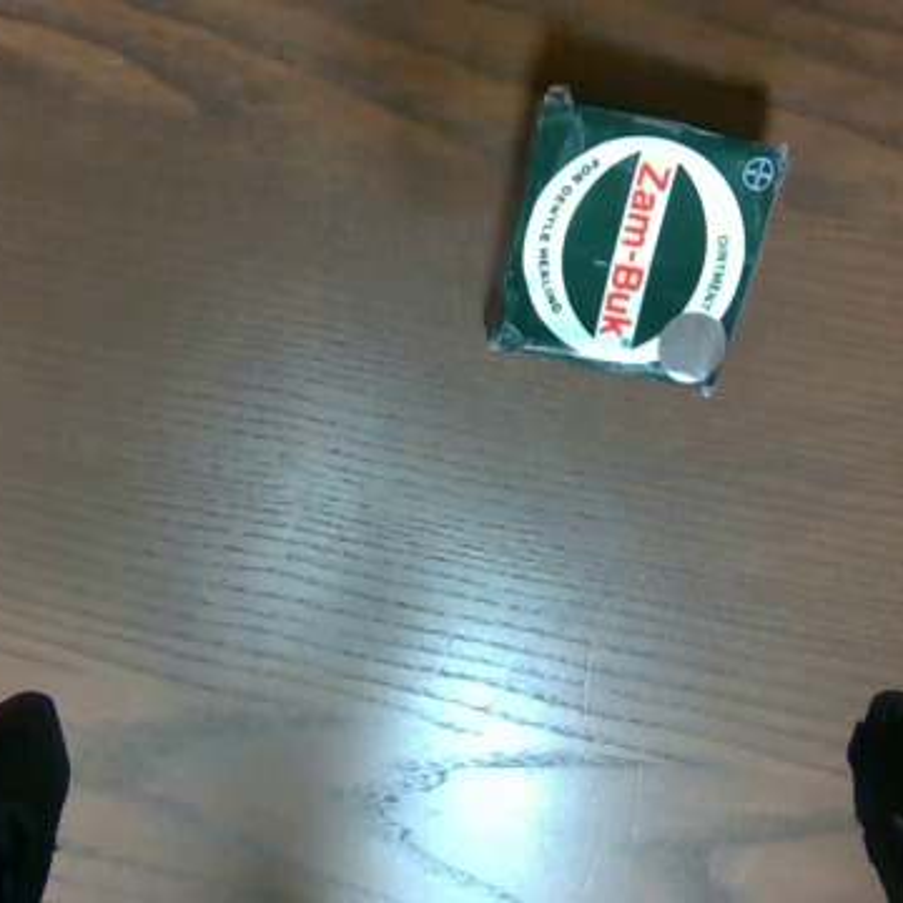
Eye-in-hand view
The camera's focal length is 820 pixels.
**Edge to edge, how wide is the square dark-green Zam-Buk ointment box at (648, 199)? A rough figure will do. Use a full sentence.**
Side to side, the width of the square dark-green Zam-Buk ointment box at (648, 199) is about 0.06 m.

